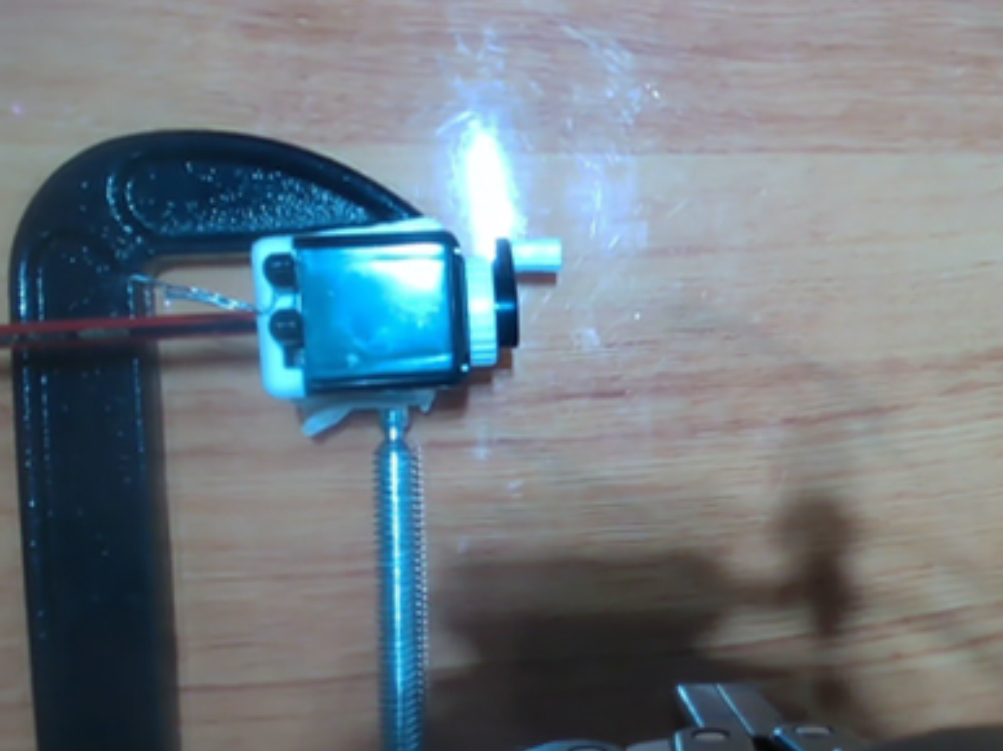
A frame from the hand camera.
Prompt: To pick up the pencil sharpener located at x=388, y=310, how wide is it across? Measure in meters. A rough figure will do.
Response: Approx. 0.05 m.

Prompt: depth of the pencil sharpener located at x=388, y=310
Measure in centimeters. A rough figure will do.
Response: Approx. 33 cm.

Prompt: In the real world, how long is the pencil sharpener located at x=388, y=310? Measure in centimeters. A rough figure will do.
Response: Approx. 8 cm.

